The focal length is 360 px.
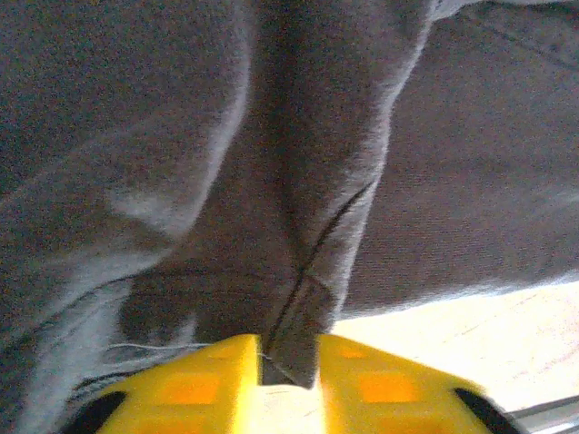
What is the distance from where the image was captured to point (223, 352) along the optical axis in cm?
7.8

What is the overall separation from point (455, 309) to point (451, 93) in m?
0.10

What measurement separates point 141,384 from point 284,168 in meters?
0.06

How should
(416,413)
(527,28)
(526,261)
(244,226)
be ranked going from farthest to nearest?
(526,261)
(527,28)
(244,226)
(416,413)

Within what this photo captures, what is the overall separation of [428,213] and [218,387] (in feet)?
0.31

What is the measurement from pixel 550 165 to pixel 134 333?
6.51 inches

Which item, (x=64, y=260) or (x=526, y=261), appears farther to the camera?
(x=526, y=261)

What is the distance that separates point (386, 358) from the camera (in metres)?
0.07

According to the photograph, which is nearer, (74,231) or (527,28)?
(74,231)

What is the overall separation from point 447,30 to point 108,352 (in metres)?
0.14

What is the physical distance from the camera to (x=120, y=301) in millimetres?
91

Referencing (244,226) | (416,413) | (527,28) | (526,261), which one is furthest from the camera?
(526,261)

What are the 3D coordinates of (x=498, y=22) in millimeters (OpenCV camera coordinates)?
(67, -62, 114)

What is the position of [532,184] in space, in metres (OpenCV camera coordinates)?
(0.096, -0.013, 0.141)

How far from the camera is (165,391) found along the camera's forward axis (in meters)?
0.07

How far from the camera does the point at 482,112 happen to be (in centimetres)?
12.6

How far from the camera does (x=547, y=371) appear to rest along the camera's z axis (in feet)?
0.72

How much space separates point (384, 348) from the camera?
0.15 m

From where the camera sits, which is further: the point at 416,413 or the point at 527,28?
the point at 527,28

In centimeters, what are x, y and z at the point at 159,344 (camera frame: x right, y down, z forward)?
(-3.4, 3.4, 9.3)

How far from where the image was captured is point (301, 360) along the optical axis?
10.8 centimetres

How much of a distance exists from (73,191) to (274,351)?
0.07 metres

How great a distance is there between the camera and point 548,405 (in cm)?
23.9
